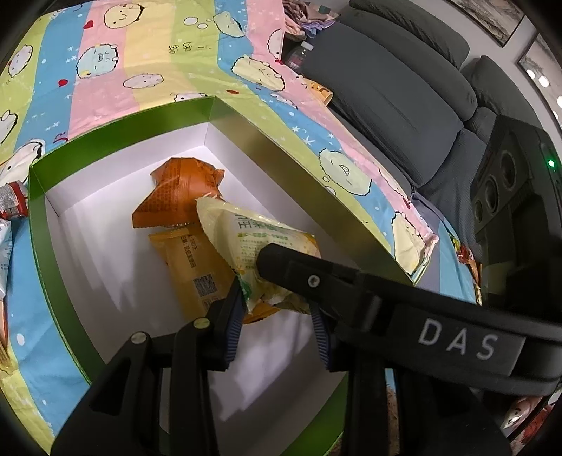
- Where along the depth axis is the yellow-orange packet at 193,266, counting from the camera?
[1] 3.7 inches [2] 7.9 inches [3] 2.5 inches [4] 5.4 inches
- 4
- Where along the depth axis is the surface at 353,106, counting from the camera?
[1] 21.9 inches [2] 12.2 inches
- 1
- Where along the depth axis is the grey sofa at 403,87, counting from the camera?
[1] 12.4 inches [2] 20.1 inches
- 2
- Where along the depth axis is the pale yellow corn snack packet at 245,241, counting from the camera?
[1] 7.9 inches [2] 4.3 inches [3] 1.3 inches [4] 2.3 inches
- 2
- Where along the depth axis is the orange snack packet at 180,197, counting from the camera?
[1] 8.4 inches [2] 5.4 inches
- 2
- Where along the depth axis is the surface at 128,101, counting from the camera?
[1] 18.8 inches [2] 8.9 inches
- 2
